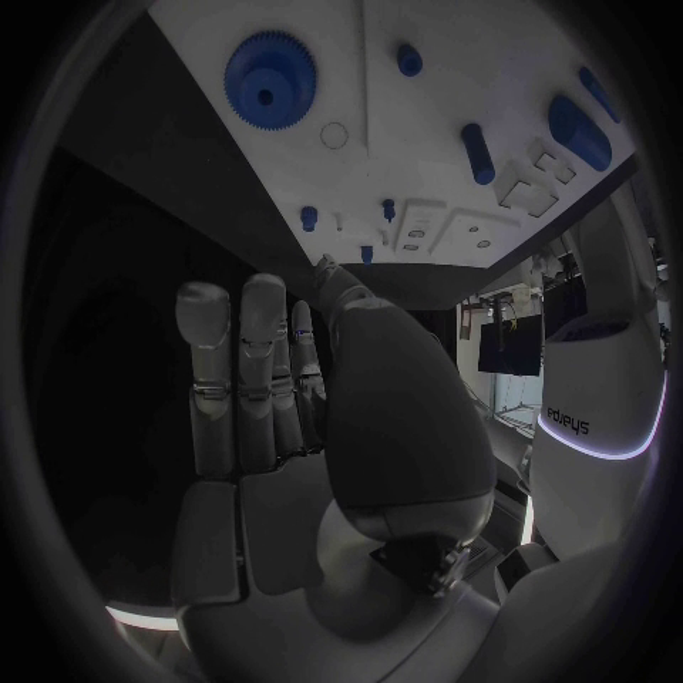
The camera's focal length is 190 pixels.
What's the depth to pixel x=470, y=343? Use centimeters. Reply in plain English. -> The camera is separated from pixel x=470, y=343 by 296.3 cm.
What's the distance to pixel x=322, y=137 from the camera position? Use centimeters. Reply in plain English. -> In camera coordinates, pixel x=322, y=137 has a depth of 12.6 cm.
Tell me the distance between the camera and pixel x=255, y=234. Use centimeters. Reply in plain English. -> Along the camera's viewing axis, pixel x=255, y=234 is 26.9 cm out.
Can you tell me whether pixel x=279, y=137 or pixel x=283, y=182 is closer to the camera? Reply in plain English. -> Of pixel x=279, y=137 and pixel x=283, y=182, nearest the camera position is pixel x=279, y=137.
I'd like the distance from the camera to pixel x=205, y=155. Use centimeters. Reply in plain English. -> Judging by eye, pixel x=205, y=155 is 12.6 cm from the camera.
